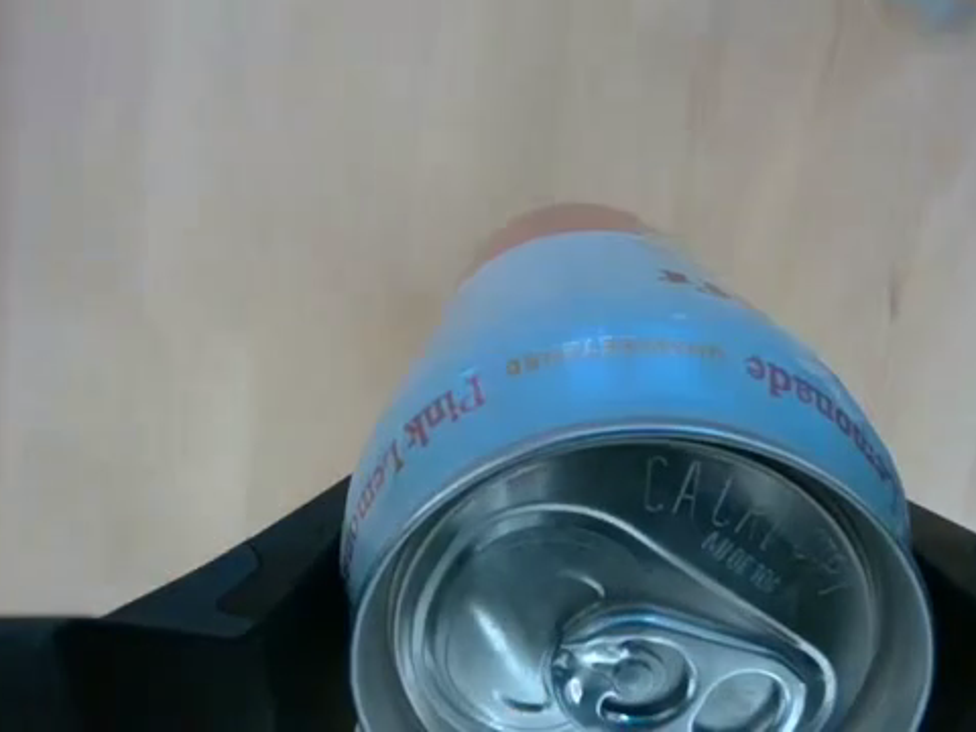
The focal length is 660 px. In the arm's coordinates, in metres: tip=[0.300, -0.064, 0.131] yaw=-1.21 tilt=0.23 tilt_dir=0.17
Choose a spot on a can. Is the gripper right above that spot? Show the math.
Can: pixel (625, 560)
Spot straight below the gripper: (573, 487)
Gap right in the picture ~ 0.000 m
Gap up in the picture ~ 0.003 m
Picture right, in the arm's axes = (cos(yaw), sin(yaw)) = (cos(-1.21), sin(-1.21)) = (0.353, -0.936)
Picture up, in the arm's axes = (-sin(yaw), cos(yaw)) = (0.936, 0.353)
Move = gap right * picture right + gap up * picture up = 0.000 * (0.353, -0.936) + 0.003 * (0.936, 0.353) = (0.003, 0.001) m
Goal = tip + move = (0.300, -0.064) + (0.003, 0.001) = (0.303, -0.063) m
Length of the move = sqrt(0.003**2 + 0.001**2) = 0.003 m
Lined up (within 0.02 m)? 0.003 < 0.02, so yes
